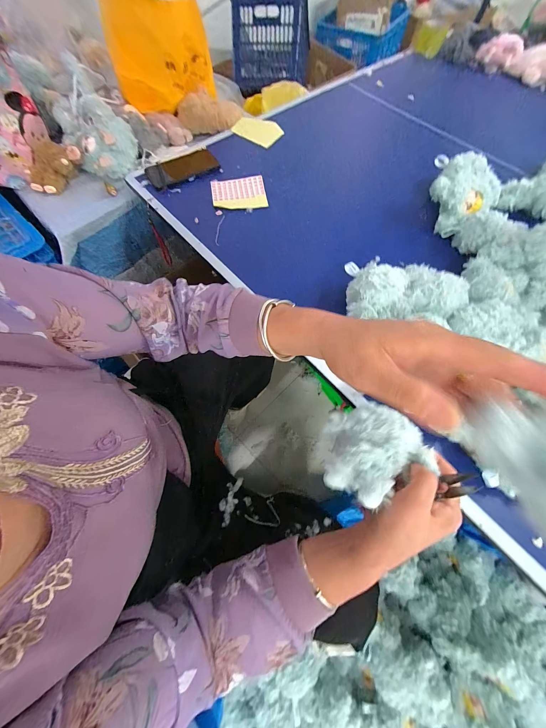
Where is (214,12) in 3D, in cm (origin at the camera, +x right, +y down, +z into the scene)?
(-25.5, -151.8, 107.0)

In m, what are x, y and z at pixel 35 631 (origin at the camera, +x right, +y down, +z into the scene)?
(-0.162, 0.182, 0.168)

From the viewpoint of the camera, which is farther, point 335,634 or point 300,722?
point 300,722

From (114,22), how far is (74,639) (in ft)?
3.241

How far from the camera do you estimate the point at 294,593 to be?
26.7 cm

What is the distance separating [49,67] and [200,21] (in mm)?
392

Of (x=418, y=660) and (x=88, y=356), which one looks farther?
(x=418, y=660)

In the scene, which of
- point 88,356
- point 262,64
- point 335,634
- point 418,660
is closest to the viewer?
point 88,356

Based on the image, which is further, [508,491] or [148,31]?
[148,31]

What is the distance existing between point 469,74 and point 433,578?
5.083 ft

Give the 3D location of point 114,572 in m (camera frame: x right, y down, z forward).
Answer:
(-0.150, 0.198, 0.235)

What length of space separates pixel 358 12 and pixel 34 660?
250.6 centimetres

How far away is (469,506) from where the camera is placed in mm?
329

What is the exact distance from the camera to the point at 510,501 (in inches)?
12.80

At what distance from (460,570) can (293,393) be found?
2.171 ft

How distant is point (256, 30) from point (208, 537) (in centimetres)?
183.7

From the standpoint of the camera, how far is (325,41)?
55.10 inches

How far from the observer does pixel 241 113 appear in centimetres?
63.9

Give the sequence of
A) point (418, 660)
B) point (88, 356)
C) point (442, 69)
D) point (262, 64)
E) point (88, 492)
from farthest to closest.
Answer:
point (262, 64) > point (442, 69) > point (418, 660) > point (88, 356) > point (88, 492)

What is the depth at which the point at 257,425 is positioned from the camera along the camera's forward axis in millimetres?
902

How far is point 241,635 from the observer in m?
0.263

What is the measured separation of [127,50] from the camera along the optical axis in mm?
539

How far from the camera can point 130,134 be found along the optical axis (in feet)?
1.920
